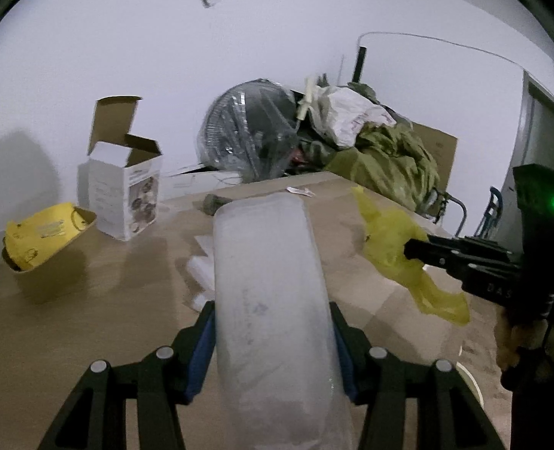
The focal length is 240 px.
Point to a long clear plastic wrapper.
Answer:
[269, 292]

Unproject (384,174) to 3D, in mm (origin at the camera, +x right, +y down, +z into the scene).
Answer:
(388, -190, 771)

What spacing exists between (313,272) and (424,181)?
0.88 meters

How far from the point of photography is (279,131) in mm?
737

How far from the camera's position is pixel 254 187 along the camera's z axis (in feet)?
1.98

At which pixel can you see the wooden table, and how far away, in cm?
[101, 311], 19.9 cm

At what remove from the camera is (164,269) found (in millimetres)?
284

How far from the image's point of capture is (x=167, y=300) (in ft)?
0.79

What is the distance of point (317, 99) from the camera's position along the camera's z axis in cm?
91.7

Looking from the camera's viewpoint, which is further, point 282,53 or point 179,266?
point 282,53

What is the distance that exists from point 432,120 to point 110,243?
216.8 cm

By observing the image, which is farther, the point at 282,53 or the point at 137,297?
the point at 282,53

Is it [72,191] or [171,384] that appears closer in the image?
[171,384]

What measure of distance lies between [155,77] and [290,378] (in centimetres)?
72.0

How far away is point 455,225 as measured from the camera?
1.63 meters

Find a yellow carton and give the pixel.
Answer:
(47, 234)

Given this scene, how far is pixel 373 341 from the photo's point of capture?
0.782 feet

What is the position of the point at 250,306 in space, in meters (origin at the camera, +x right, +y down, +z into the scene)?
(-0.012, 0.037, 0.101)

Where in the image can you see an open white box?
(127, 192)

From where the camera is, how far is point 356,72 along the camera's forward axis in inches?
56.78
